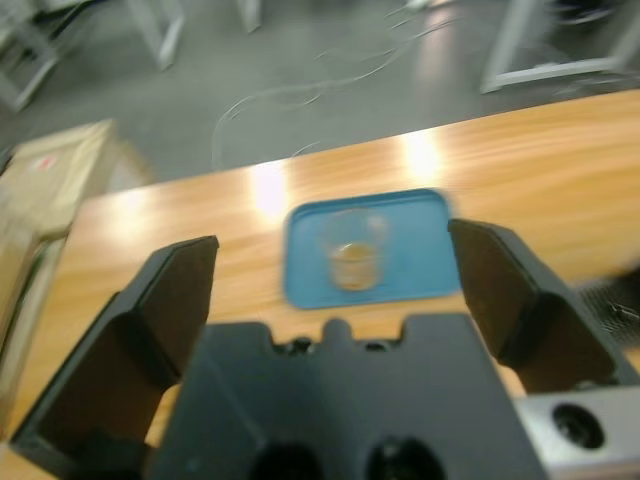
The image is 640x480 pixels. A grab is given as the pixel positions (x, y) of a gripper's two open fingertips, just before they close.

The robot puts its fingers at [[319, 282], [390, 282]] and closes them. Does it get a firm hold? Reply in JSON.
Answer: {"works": false, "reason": "slips"}

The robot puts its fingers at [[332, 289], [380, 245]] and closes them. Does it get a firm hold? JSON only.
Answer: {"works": true}

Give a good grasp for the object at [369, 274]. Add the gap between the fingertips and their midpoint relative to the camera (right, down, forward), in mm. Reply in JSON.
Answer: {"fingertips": [[324, 267], [385, 261]], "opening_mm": 79, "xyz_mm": [37, 6, 386]}

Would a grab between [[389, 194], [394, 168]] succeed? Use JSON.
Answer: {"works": false, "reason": "misses"}

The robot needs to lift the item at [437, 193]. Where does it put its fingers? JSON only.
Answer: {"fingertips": [[371, 214], [374, 185]]}

